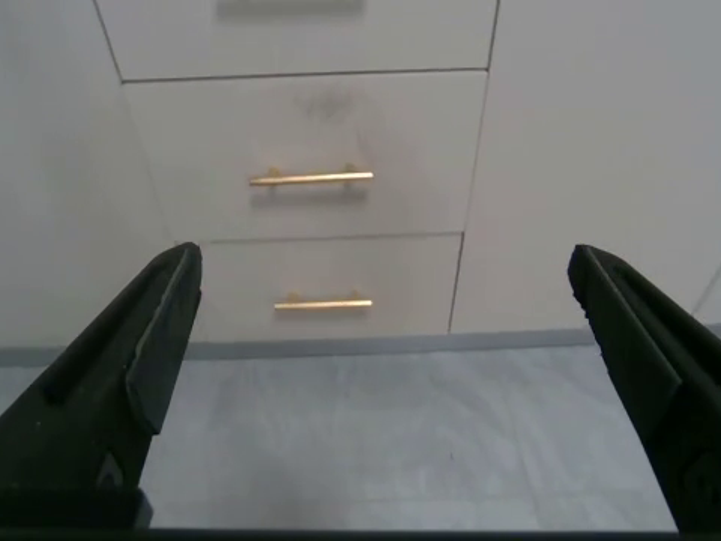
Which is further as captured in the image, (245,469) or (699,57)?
(245,469)

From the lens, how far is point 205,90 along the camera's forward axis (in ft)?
1.67

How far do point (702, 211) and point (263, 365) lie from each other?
0.67 meters

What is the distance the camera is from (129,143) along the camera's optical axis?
21.46 inches

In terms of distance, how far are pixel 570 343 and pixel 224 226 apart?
59.2 cm

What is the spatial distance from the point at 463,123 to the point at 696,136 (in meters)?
0.27

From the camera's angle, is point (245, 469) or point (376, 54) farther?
point (245, 469)

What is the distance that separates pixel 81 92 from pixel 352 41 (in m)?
0.29

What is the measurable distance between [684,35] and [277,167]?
443 mm

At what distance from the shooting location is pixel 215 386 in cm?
78.1

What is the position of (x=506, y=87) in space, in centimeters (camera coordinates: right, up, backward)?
(15.4, 19.3, -51.8)

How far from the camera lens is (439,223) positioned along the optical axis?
2.097ft

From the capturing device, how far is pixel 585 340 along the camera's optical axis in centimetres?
83.3

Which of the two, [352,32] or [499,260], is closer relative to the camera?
[352,32]

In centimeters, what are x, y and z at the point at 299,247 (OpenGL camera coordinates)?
(-8.2, 3.1, -65.8)

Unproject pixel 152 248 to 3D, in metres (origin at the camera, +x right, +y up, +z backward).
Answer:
(-0.279, 0.029, -0.651)

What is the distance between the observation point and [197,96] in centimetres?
51.2

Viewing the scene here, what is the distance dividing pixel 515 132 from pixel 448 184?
3.75 inches

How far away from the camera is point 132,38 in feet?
1.54

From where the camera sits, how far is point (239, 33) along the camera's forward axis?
0.47m

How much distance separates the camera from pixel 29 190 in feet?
1.92
